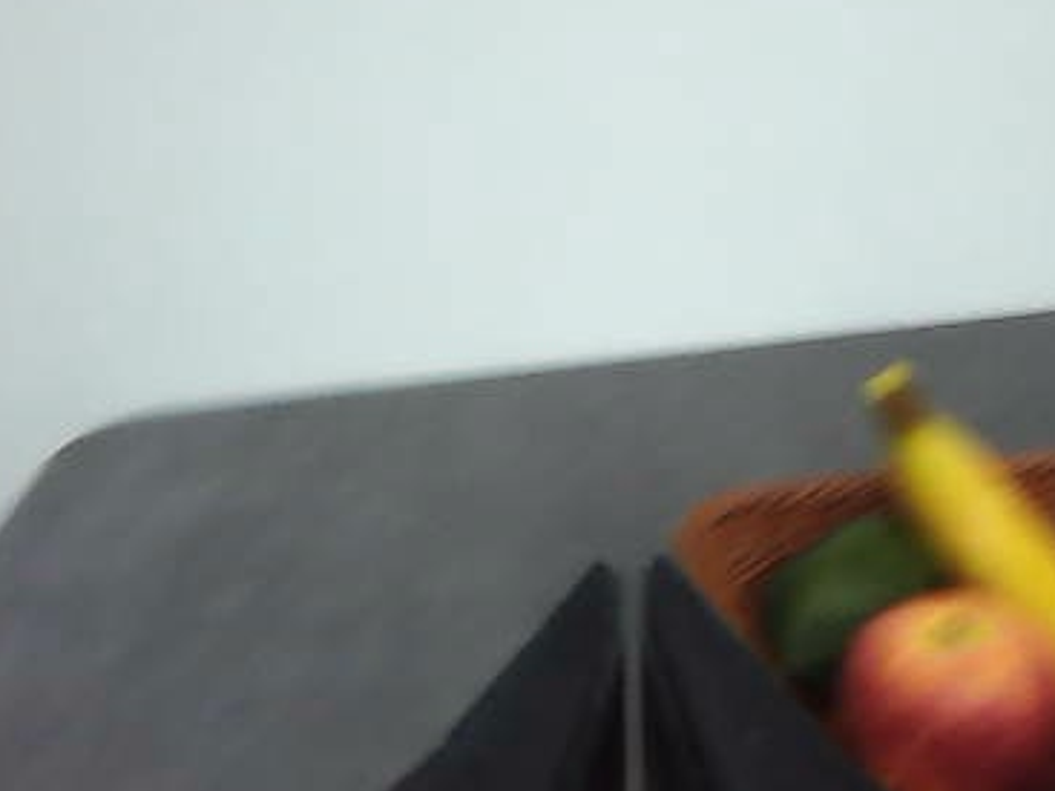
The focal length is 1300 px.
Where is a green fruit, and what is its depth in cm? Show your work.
Position in the image: (872, 565)
Endpoints: (777, 652), (908, 531)
Span in pixels = √((908 - 777)² + (652 - 531)²) = 178 px
True span ≈ 6.6 cm
Depth = focal length × true span / span in pixels = 1300 × 6.6 / 178 = 48.2 cm
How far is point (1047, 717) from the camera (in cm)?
38.5
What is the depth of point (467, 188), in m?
0.73
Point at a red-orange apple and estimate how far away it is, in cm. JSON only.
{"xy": [952, 714], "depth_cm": 37.9}
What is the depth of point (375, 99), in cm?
70.6
